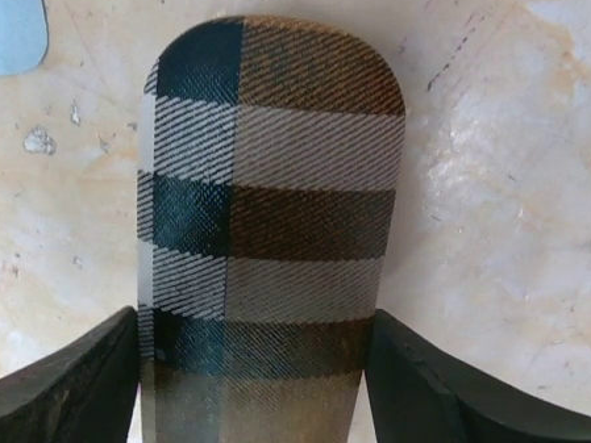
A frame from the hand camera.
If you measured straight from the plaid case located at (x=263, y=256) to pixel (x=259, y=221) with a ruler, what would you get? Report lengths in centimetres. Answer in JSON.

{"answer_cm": 0.8}

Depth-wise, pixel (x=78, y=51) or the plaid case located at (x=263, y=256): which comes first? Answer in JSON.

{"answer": "plaid case located at (x=263, y=256)"}

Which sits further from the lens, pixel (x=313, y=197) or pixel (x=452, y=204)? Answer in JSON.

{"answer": "pixel (x=452, y=204)"}

